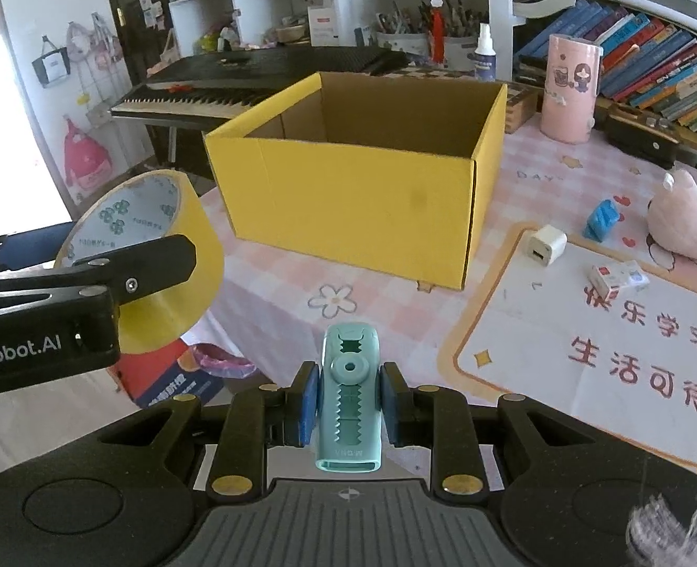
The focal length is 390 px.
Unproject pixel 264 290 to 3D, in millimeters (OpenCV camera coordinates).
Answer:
(-74, 6, 337)

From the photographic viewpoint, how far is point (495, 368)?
10.06 inches

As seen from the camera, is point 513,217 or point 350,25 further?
point 350,25

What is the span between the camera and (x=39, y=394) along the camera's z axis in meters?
1.171

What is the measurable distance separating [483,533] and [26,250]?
211mm

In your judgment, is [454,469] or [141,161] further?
[141,161]

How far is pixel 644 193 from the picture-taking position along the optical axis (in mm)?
395

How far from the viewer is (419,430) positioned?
3.55 inches

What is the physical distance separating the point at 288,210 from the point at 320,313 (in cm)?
9.4

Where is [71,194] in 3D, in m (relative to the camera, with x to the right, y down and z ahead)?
(-1.778, -0.563, 2.009)

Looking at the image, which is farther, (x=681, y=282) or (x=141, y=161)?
(x=141, y=161)

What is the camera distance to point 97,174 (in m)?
2.071

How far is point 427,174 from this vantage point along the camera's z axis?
0.823ft

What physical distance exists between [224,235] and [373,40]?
765 mm

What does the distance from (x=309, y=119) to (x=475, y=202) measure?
11.10 inches

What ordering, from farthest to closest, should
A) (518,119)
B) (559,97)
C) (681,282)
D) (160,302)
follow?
(518,119) > (559,97) > (681,282) > (160,302)

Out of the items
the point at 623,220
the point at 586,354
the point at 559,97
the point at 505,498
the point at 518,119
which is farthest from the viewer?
the point at 518,119

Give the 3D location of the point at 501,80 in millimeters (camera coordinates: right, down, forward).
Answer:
(281, -370, 611)

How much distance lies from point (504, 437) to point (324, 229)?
0.886 ft

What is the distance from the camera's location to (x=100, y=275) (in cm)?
10.3

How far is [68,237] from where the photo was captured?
16.1 cm

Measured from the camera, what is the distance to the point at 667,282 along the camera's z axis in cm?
28.6

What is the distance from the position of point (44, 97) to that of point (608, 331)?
2650 millimetres
